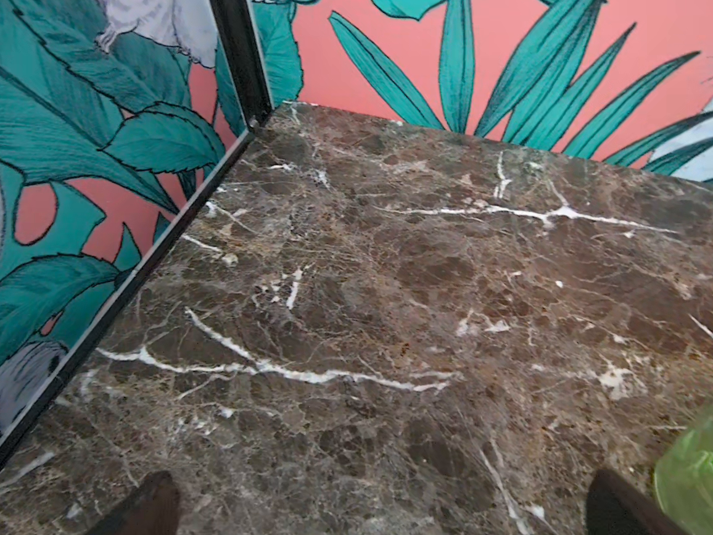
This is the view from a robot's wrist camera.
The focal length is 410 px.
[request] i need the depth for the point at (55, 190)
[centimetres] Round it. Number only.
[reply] 35
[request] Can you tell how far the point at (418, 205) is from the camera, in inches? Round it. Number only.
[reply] 17
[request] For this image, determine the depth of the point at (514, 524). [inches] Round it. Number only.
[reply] 10
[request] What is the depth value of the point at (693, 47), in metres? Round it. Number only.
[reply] 0.35
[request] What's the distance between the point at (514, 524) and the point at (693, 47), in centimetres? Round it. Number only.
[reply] 40
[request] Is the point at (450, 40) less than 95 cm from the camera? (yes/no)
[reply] yes
